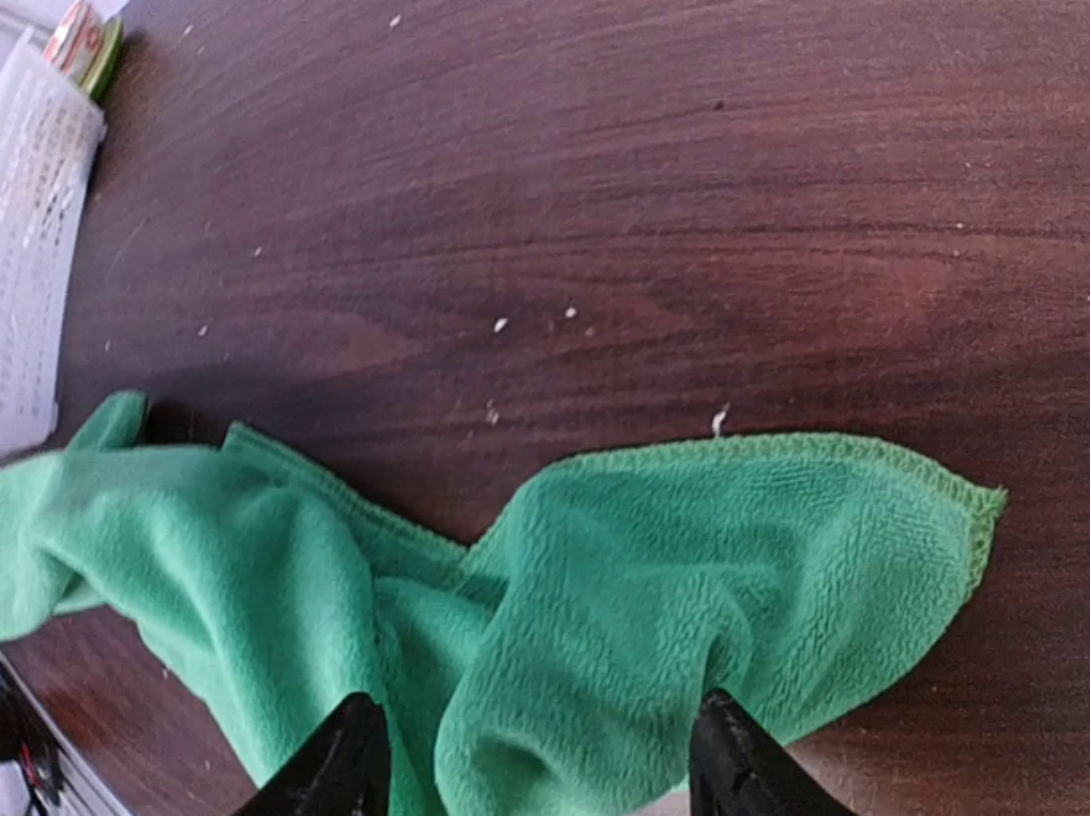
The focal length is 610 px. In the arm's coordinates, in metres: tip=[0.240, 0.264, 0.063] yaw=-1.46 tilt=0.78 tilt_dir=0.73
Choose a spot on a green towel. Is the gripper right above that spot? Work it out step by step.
Green towel: at (786, 571)
Going straight down, the gripper lands at: (579, 698)
Gap right in the image: about 0.037 m
Gap up in the image: about 0.022 m
Image right, in the arm's axes = (cos(yaw), sin(yaw)) = (cos(-1.46), sin(-1.46)) = (0.111, -0.994)
Image up, in the arm's axes = (-sin(yaw), cos(yaw)) = (0.994, 0.111)
Move = gap right * image right + gap up * image up = 0.037 * (0.111, -0.994) + 0.022 * (0.994, 0.111) = (0.026, -0.034) m
New position = tip + move = (0.240, 0.264) + (0.026, -0.034) = (0.266, 0.230) m
Distance to move = sqrt(0.026^2 + (-0.034)^2) = 0.043 m
Lined up (within 0.02 m)? 0.043 >= 0.02, so no
